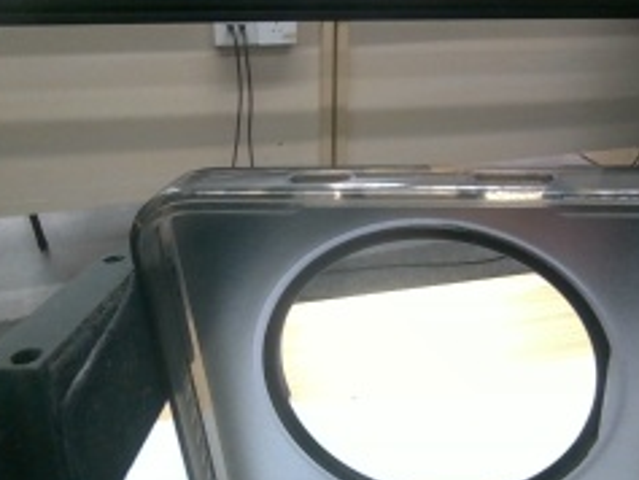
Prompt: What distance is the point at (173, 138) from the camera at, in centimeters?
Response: 130

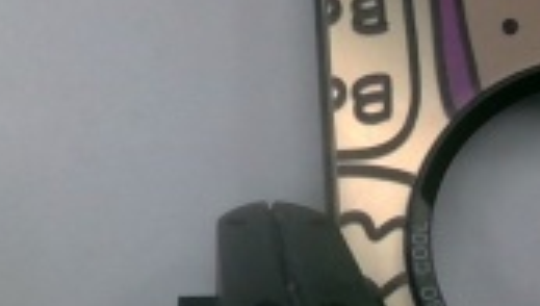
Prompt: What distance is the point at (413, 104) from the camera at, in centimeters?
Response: 12

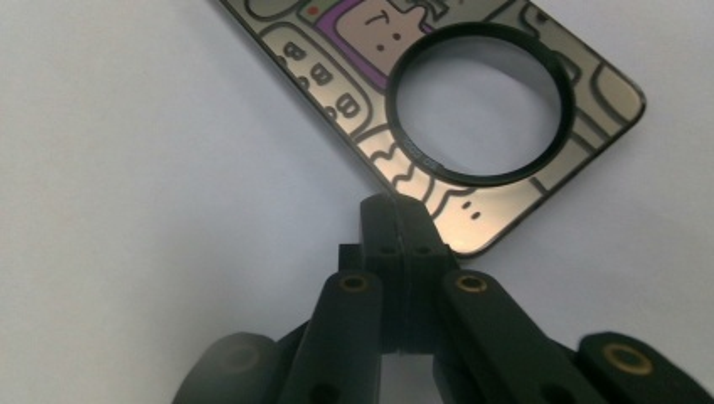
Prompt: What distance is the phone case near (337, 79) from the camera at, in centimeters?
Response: 11

